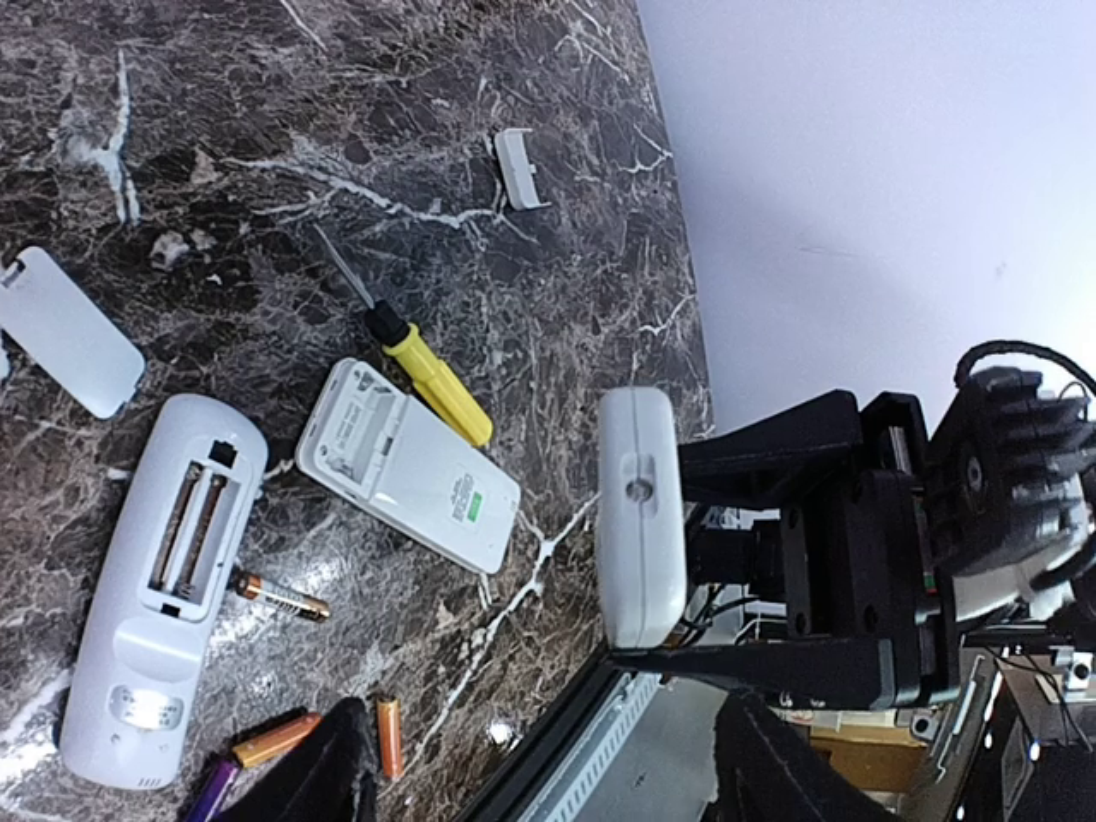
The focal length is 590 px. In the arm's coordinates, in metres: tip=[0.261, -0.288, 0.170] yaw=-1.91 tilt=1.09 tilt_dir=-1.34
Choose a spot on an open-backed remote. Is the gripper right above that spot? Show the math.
Open-backed remote: pixel (163, 583)
Where the gripper would land: (192, 598)
Error right in the picture ≈ -0.010 m
Error up in the picture ≈ 0.006 m
Picture right, in the arm's axes = (cos(yaw), sin(yaw)) = (cos(-1.91), sin(-1.91)) = (-0.333, -0.943)
Picture up, in the arm's axes = (-sin(yaw), cos(yaw)) = (0.943, -0.333)
Move = error right × picture right + error up × picture up = -0.010 × (-0.333, -0.943) + 0.006 × (0.943, -0.333) = (0.009, 0.007) m
Goal = tip + move = (0.261, -0.288) + (0.009, 0.007) = (0.270, -0.281) m
Length of the move = √(0.009² + 0.007²) = 0.011 m
Lined up (within 0.02 m)? 0.011 < 0.02, so yes
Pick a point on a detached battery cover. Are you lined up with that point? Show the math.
Detached battery cover: pixel (69, 331)
Where the gripper would land: (192, 598)
Error right in the picture ≈ -0.041 m
Error up in the picture ≈ 0.087 m
Picture right, in the arm's axes = (cos(yaw), sin(yaw)) = (cos(-1.91), sin(-1.91)) = (-0.333, -0.943)
Picture up, in the arm's axes = (-sin(yaw), cos(yaw)) = (0.943, -0.333)
Move = error right × picture right + error up × picture up = -0.041 × (-0.333, -0.943) + 0.087 × (0.943, -0.333) = (0.096, 0.010) m
Goal = tip + move = (0.261, -0.288) + (0.096, 0.010) = (0.357, -0.278) m
Length of the move = √(0.096² + 0.010²) = 0.097 m
Lined up (within 0.02 m)? 0.097 ≥ 0.02, so no
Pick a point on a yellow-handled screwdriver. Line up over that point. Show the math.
Yellow-handled screwdriver: pixel (428, 377)
Where the gripper would land: (192, 598)
Error right in the picture ≈ 0.123 m
Error up in the picture ≈ 0.087 m
Picture right, in the arm's axes = (cos(yaw), sin(yaw)) = (cos(-1.91), sin(-1.91)) = (-0.333, -0.943)
Picture up, in the arm's axes = (-sin(yaw), cos(yaw)) = (0.943, -0.333)
Move = error right × picture right + error up × picture up = 0.123 × (-0.333, -0.943) + 0.087 × (0.943, -0.333) = (0.041, -0.145) m
Goal = tip + move = (0.261, -0.288) + (0.041, -0.145) = (0.302, -0.433) m
Length of the move = √(0.041² + (-0.145)²) = 0.151 m
Lined up before the move (within 0.02 m)? 0.151 ≥ 0.02, so no
